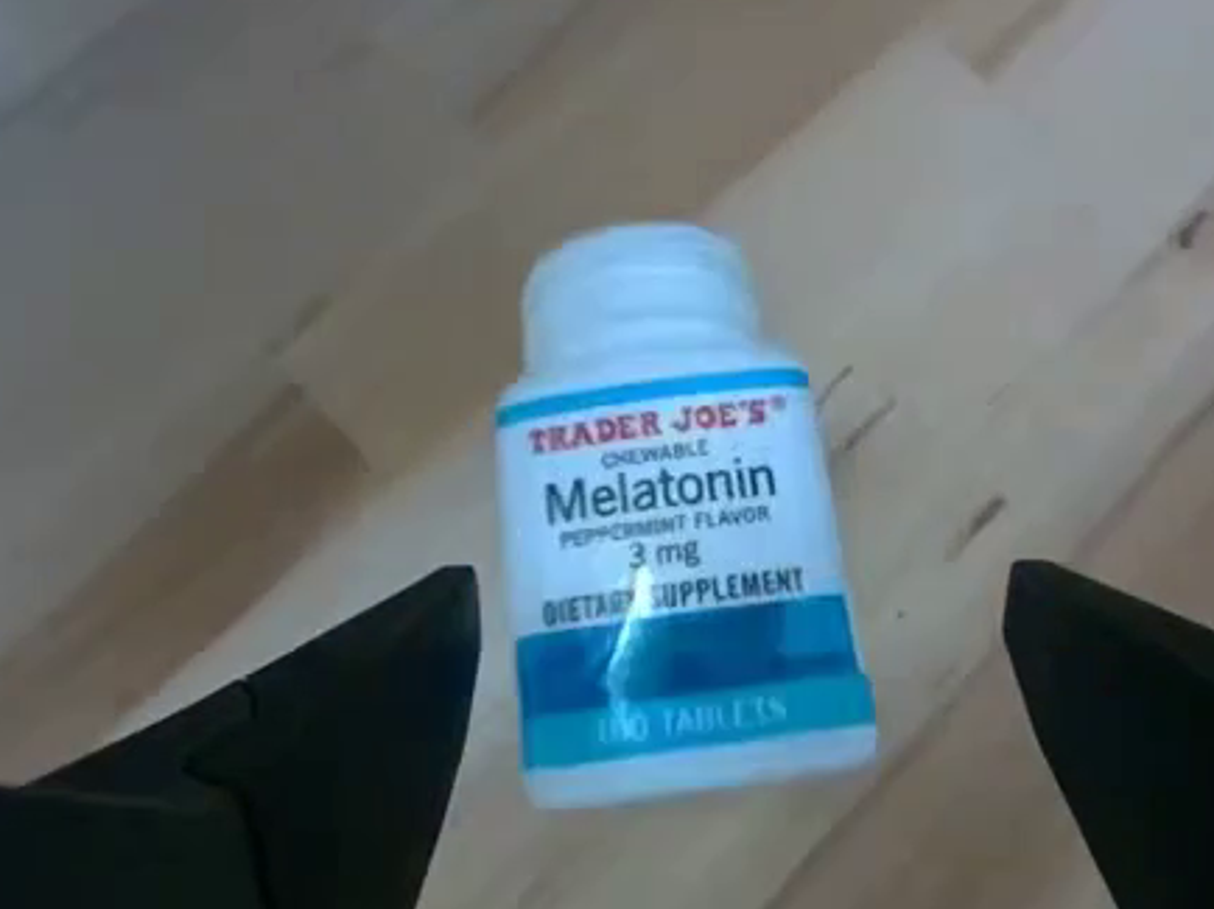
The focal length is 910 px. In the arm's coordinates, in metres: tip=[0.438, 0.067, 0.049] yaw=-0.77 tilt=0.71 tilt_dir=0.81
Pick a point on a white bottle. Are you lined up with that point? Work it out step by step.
White bottle: at (675, 530)
Going straight down, the gripper lands at: (736, 623)
Gap right in the picture ≈ -0.008 m
Gap up in the picture ≈ 0.013 m
Picture right, in the arm's axes = (cos(yaw), sin(yaw)) = (cos(-0.77), sin(-0.77)) = (0.718, -0.696)
Picture up, in the arm's axes = (-sin(yaw), cos(yaw)) = (0.696, 0.718)
Move = gap right · picture right + gap up · picture up = -0.008 · (0.718, -0.696) + 0.013 · (0.696, 0.718) = (0.003, 0.015) m
New position = tip + move = (0.438, 0.067) + (0.003, 0.015) = (0.441, 0.082) m
Distance to move = √(0.003² + 0.015²) = 0.015 m
Lined up (within 0.02 m)? 0.015 < 0.02, so yes
